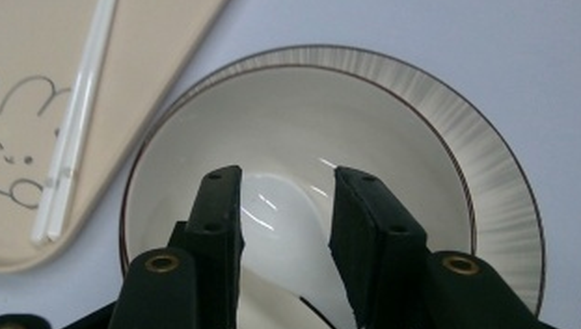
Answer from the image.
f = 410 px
Of the spot at pixel (90,236) and the spot at pixel (114,55), the lower depth value goes to the spot at pixel (90,236).
The real-world distance between the spot at pixel (520,239) and the spot at pixel (36,254) is approximately 22.8 cm.
The estimated distance from the spot at pixel (349,50) to the spot at pixel (390,47) is 5.5 cm.
